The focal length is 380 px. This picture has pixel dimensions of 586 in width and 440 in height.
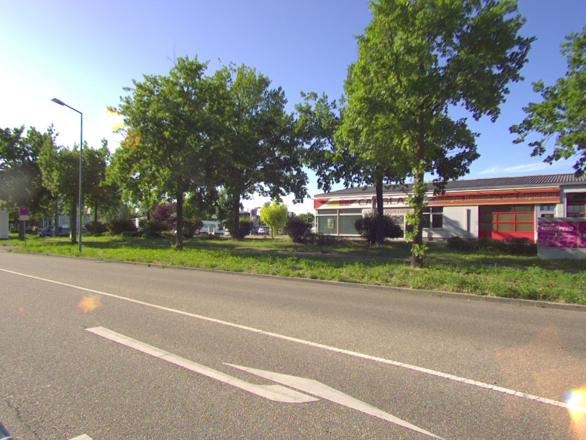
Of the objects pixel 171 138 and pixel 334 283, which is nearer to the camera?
pixel 334 283

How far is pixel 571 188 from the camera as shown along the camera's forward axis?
25872mm

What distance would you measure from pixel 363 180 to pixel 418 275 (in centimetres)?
1168

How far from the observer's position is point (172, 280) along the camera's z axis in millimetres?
11857

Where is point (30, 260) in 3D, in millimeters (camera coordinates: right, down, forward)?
(-13613, 2041, 18803)

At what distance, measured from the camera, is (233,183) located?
59.2 ft

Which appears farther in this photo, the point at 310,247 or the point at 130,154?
the point at 310,247

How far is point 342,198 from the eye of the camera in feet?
116

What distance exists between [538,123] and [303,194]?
16.3 metres

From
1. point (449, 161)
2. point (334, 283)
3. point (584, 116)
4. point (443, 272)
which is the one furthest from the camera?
point (449, 161)

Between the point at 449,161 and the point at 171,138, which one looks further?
the point at 449,161

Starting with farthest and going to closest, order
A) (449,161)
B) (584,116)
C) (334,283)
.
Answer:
(449,161), (584,116), (334,283)

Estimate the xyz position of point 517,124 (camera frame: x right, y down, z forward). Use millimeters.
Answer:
(10128, -4188, 17582)

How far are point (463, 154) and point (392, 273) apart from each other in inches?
420

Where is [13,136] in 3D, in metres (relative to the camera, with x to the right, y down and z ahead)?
(-24.48, -7.11, 31.60)

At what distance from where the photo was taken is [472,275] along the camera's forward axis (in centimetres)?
1126

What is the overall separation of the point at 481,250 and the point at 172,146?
1549 centimetres

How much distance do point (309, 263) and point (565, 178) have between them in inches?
961

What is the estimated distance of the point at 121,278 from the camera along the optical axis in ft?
39.4

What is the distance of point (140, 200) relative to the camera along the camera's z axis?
19.6m

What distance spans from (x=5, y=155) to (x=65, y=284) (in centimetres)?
2957

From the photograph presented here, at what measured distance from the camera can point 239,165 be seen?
20162mm

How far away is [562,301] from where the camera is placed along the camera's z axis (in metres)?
8.43
